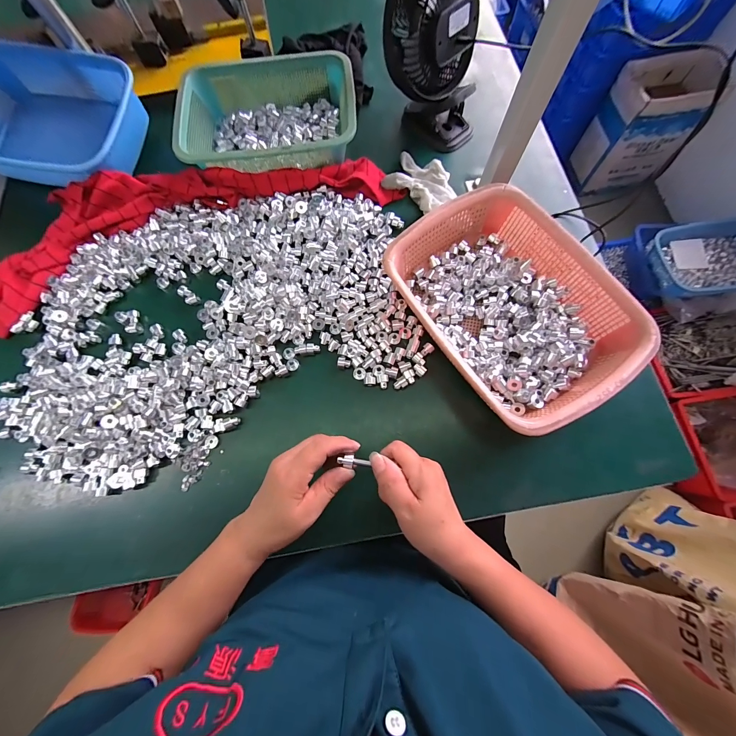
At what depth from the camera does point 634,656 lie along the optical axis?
0.659 metres

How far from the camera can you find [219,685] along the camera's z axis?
19.5 centimetres

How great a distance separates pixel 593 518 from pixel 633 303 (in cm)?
115.9

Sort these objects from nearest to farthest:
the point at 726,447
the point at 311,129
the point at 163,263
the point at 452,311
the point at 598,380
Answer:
the point at 598,380, the point at 452,311, the point at 163,263, the point at 311,129, the point at 726,447

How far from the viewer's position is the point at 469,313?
1.399 ft

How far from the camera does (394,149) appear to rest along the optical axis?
569mm

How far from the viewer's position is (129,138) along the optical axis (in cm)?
50.6

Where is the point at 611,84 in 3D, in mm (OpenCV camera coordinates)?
(835, -975, 1068)

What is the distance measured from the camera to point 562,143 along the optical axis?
125.6 centimetres

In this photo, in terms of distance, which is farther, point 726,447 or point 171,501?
point 726,447

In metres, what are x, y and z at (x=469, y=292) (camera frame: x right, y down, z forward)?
(0.143, -0.107, 0.439)

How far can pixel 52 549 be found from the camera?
0.377 meters

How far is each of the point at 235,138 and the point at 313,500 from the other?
23.27 inches

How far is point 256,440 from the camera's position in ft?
1.352

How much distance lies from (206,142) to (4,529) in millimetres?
619

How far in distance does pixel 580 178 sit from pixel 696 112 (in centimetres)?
33.6

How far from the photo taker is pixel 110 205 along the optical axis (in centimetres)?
49.0

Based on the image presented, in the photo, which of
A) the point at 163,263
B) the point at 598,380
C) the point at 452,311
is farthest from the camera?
the point at 163,263

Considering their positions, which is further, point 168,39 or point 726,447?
point 726,447

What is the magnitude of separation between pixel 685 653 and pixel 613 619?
125mm

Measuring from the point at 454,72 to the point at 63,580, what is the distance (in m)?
0.868

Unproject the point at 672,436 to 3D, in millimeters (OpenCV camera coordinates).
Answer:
(381, 85, 392)

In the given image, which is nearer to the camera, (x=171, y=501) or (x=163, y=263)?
(x=171, y=501)
